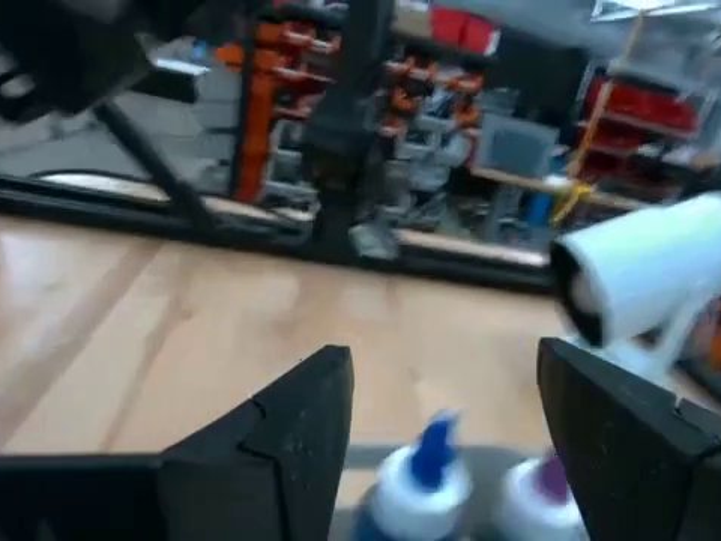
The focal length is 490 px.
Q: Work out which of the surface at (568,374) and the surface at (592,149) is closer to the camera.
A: the surface at (568,374)
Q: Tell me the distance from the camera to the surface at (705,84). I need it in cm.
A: 423 cm
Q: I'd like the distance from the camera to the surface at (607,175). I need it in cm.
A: 388 cm
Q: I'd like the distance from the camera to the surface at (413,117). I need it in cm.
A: 200 cm
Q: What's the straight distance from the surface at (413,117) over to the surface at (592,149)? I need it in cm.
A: 254 cm
